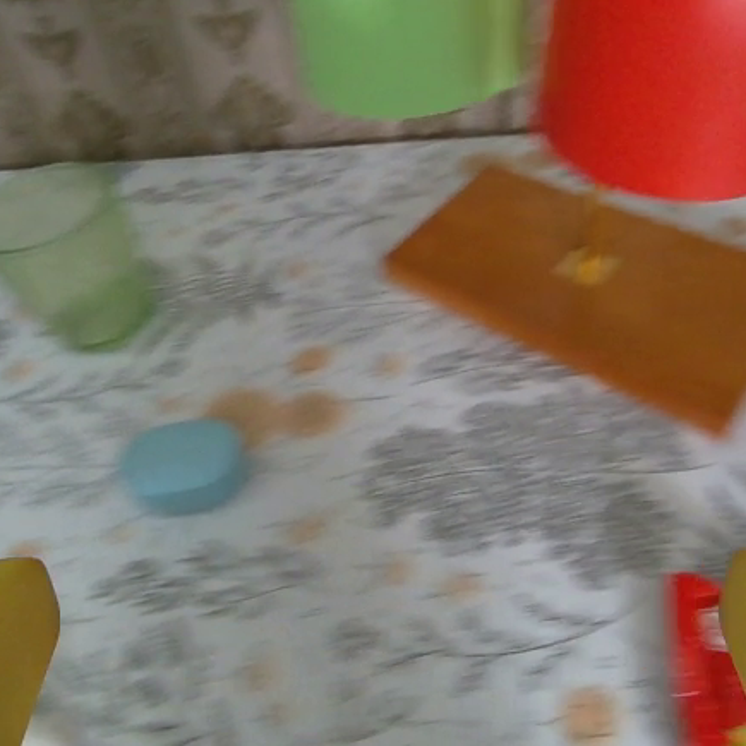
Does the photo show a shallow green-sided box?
no
